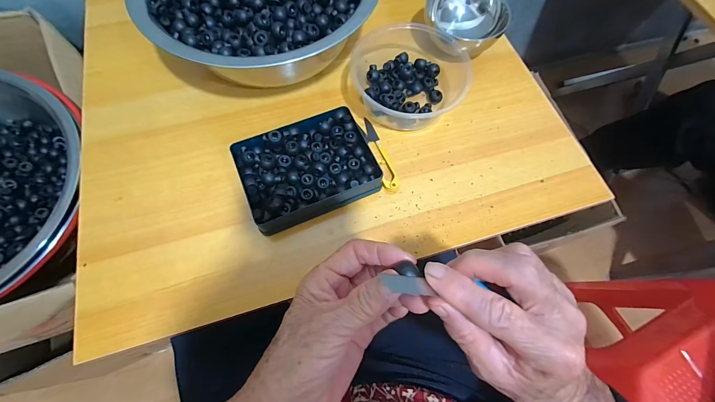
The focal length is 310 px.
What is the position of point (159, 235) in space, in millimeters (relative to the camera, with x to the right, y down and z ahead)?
(-216, 38, 337)

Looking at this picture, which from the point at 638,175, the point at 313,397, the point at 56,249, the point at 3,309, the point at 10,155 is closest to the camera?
the point at 313,397

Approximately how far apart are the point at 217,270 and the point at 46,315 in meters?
0.227

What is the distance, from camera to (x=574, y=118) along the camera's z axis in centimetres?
103.8

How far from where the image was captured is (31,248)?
1.158ft

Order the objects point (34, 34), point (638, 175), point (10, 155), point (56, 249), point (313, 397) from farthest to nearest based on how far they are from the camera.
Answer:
point (638, 175), point (34, 34), point (10, 155), point (56, 249), point (313, 397)

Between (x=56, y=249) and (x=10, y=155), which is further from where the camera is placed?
(x=10, y=155)

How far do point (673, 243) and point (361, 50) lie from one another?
0.965 metres

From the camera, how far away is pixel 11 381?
46.7 centimetres

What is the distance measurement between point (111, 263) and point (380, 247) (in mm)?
294

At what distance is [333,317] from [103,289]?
26.9 centimetres

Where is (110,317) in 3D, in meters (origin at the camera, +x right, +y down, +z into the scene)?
(-0.241, 0.114, 0.300)

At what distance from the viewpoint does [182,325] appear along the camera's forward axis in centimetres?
30.1

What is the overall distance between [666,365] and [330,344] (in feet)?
1.270

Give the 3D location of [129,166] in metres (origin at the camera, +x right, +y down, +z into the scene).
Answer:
(-0.271, -0.041, 0.366)

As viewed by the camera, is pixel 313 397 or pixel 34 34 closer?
pixel 313 397

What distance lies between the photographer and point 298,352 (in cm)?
18.5

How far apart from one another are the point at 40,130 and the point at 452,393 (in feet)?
2.183

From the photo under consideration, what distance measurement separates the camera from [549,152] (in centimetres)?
39.1

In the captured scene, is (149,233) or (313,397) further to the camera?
(149,233)

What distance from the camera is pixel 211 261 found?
0.327m

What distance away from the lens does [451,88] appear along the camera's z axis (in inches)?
16.58

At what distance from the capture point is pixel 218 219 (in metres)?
0.346
